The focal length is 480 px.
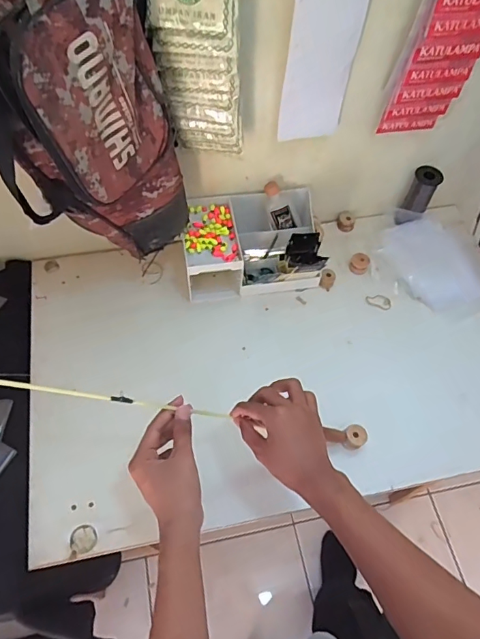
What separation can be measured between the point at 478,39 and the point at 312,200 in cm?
34.7

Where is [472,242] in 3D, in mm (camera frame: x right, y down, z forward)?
(436, -144, 901)

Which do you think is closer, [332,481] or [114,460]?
[332,481]

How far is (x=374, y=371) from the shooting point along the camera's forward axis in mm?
781

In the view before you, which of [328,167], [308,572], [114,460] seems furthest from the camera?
[308,572]

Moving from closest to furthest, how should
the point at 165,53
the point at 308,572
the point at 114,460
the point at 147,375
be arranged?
the point at 165,53 → the point at 114,460 → the point at 147,375 → the point at 308,572

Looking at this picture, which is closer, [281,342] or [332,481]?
[332,481]

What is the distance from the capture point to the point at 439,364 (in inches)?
31.02

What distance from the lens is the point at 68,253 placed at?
0.868 metres

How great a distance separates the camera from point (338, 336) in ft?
2.639

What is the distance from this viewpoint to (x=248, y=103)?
675 mm

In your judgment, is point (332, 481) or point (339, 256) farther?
point (339, 256)

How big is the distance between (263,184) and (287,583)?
38.58 inches

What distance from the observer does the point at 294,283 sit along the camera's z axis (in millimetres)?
817

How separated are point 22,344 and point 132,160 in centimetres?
37.2

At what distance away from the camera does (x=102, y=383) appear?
2.425 ft

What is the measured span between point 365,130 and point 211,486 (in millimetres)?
587

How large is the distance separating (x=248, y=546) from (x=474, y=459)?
733mm

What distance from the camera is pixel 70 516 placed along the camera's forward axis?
2.104ft

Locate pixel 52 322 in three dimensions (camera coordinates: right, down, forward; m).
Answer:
(-0.310, 0.005, 0.793)

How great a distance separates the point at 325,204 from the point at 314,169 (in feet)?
0.261

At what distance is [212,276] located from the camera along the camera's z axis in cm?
83.0

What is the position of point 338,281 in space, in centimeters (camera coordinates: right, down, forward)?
(17.4, -6.8, 84.8)
